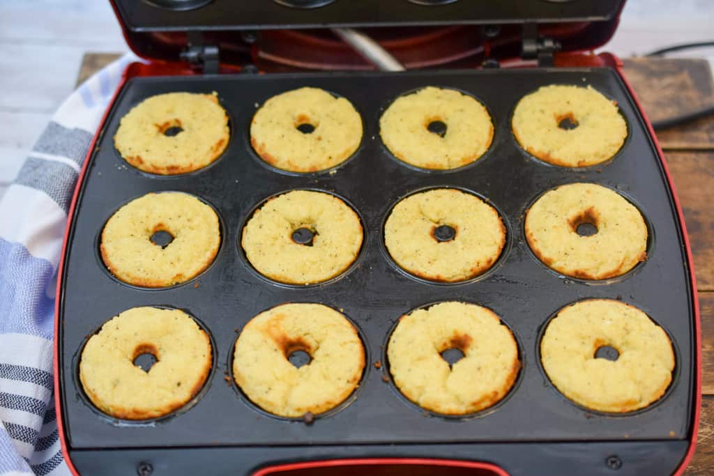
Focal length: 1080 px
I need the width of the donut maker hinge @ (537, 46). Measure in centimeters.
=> Roughly 1.5 centimeters
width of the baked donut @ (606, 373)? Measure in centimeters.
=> Roughly 4.7 centimeters
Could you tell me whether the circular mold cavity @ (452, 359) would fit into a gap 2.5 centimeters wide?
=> No
